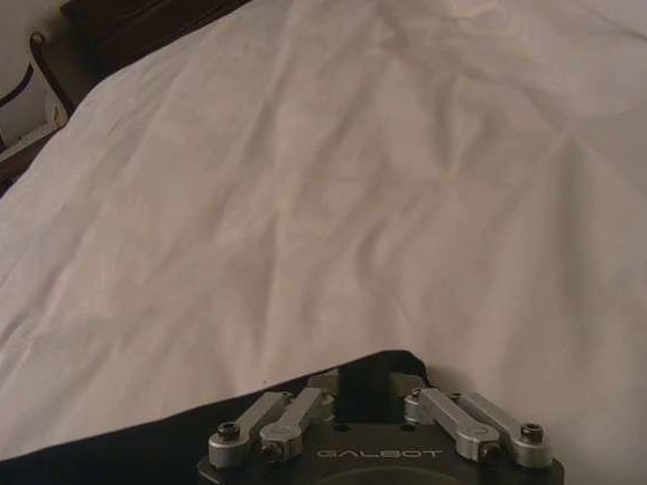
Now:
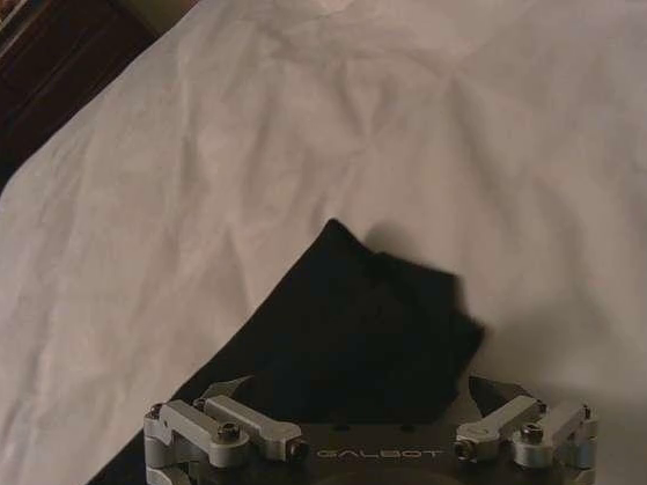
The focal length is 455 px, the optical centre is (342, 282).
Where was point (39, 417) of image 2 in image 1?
[37, 337]
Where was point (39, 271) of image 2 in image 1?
[89, 186]
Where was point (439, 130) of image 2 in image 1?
[535, 195]
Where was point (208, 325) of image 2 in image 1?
[221, 314]
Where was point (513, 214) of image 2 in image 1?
[590, 332]
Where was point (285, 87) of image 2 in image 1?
[384, 83]
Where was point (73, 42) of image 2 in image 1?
out of view
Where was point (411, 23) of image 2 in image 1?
[542, 57]
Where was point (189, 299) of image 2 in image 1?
[212, 275]
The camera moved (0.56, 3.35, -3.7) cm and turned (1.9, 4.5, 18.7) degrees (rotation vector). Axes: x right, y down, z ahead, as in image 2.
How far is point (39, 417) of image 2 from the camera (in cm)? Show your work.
Same point in image 1: (37, 337)
Lens distortion: small
With the camera's turn undone = (37, 337) rotated by (-1.9, -4.5, -18.7) degrees = (19, 463)
Disparity in y = 463 - 417 = 46 px
Pixels from centre = 463 - 282 = 181 px
Depth = (focal length · move down - pixels from centre · move ahead) / disparity = (455 · 3.35 - 181 · (-3.7)) / 46 = (1524.25 - (-669.7)) / 46 = 2193.95 / 46 = 47.7 cm
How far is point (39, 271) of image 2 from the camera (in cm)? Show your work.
Same point in image 1: (89, 186)
Lens distortion: small
With the camera's turn undone = (89, 186) rotated by (-1.9, -4.5, -18.7) degrees = (25, 293)
Disparity in y = 293 - 271 = 22 px
Pixels from centre = 293 - 282 = 11 px
Depth = (focal length · move down - pixels from centre · move ahead) / disparity = (455 · 3.35 - 11 · (-3.7)) / 22 = (1524.25 - (-40.7)) / 22 = 1564.95 / 22 = 71.1 cm
